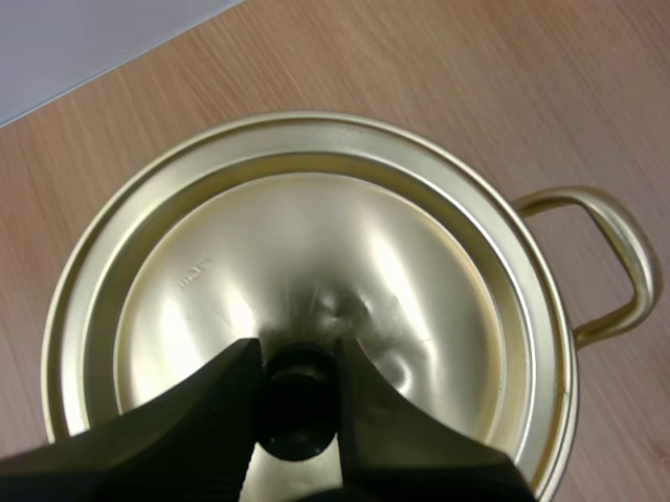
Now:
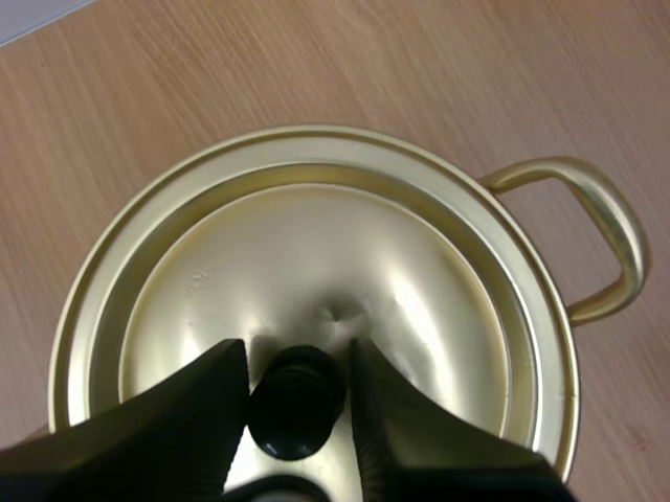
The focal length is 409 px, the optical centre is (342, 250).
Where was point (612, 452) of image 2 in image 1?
[635, 465]
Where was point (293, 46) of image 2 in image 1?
[324, 83]
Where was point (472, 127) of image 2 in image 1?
[490, 153]
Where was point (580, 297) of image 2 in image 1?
[598, 314]
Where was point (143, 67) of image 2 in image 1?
[191, 104]
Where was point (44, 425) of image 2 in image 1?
hidden
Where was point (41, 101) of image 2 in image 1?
[102, 136]
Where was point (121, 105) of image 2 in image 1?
[171, 138]
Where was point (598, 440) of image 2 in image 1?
[619, 453]
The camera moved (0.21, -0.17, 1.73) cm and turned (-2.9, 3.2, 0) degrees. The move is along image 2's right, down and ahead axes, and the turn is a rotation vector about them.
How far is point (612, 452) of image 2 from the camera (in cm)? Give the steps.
Same point in image 1: (635, 465)
Lens distortion: small
With the camera's turn undone = (635, 465) rotated by (2.9, -3.2, 0) degrees = (595, 432)
Shift in y = 432 - 452 = -20 px
Pixels from centre = 432 - 250 = 182 px
Depth = (focal length * move down - pixels from centre * move ahead) / shift = (409 * (-0.17) - 182 * 1.73) / (-20) = (-69.53 - 314.86) / (-20) = -384.39 / (-20) = 19.2 cm
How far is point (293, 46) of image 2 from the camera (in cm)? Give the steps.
Same point in image 1: (324, 83)
Lens distortion: small
With the camera's turn undone = (324, 83) rotated by (2.9, -3.2, 0) degrees = (300, 58)
Shift in y = 58 - 46 = 12 px
Pixels from centre = 58 - 250 = -192 px
Depth = (focal length * move down - pixels from centre * move ahead) / shift = (409 * (-0.17) - (-192) * 1.73) / 12 = (-69.53 - (-332.16)) / 12 = 262.63 / 12 = 21.9 cm
